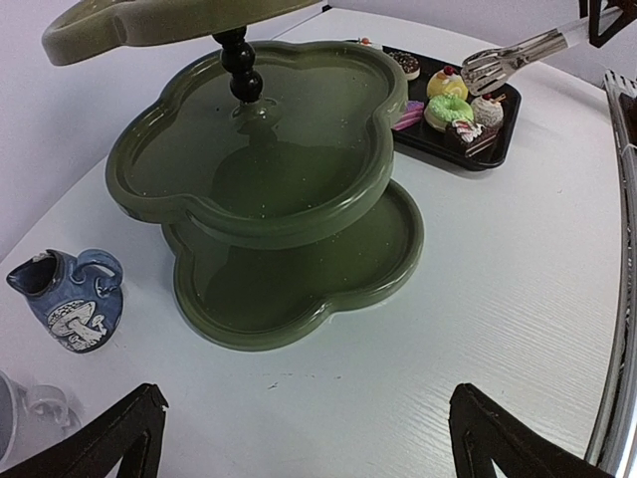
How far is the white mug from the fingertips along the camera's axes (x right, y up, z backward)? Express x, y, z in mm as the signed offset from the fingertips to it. [-205, -80, -81]
